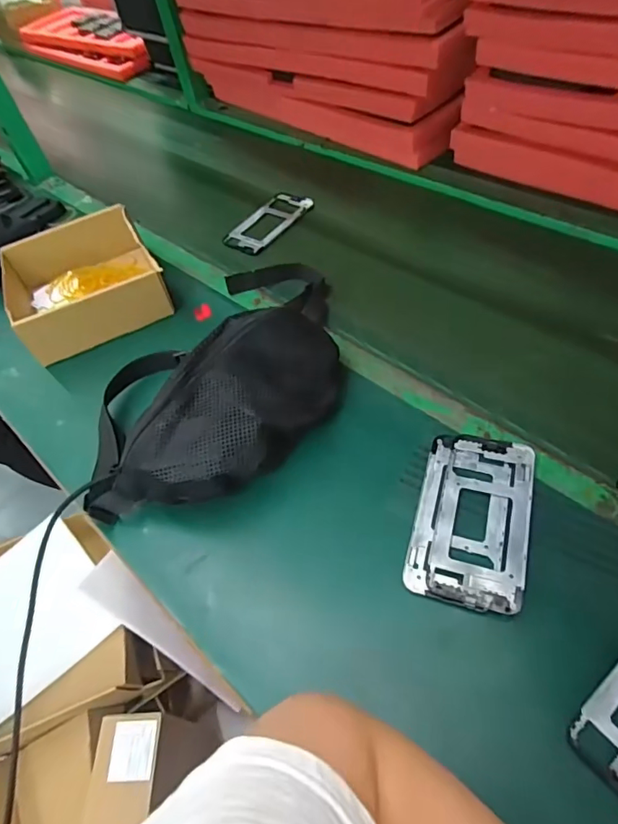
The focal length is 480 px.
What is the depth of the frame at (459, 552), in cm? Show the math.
Edge pixels: (485, 438), (458, 606)
Real size ≈ 15.1 cm
Size in pixels = √((485 − 458)² + (606 − 438)²) = 170 px
Distance = focal length × real size / size in pixels = 480 × 15.1 / 170 = 42.6 cm
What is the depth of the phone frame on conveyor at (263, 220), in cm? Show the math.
Edge pixels: (235, 249), (301, 196)
Real size ≈ 13.7 cm
Size in pixels = √((301 − 235)² + (249 − 196)²) = 85 px
Distance = focal length × real size / size in pixels = 480 × 13.7 / 85 = 77.4 cm
